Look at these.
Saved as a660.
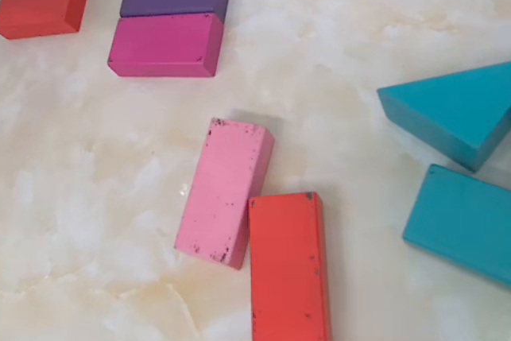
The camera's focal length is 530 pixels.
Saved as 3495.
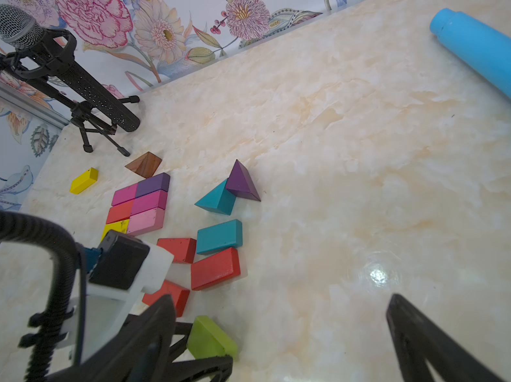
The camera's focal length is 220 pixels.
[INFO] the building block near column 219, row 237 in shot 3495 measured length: 2.5 inches
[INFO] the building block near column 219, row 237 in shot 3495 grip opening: 1.3 inches
